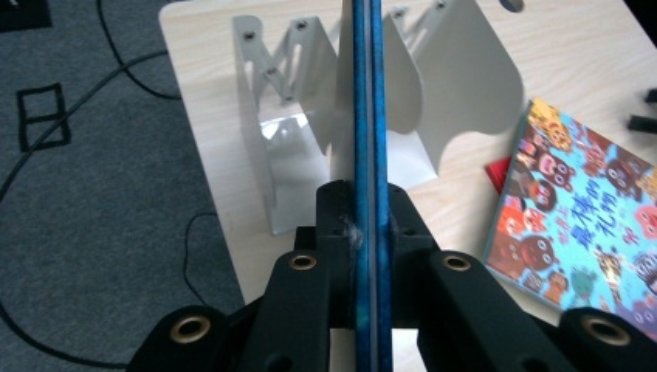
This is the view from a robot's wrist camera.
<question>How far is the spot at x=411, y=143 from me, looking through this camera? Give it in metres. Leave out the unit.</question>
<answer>0.442</answer>
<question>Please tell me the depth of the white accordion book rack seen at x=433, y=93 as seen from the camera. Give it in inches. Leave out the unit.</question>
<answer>15.5</answer>
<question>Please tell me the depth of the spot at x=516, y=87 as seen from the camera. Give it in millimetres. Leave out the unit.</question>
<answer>289</answer>
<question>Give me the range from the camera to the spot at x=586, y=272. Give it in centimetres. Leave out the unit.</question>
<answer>39.6</answer>
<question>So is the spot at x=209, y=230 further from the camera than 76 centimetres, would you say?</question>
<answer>yep</answer>
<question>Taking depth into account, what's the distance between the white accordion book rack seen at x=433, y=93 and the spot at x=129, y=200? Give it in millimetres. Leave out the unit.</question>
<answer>901</answer>
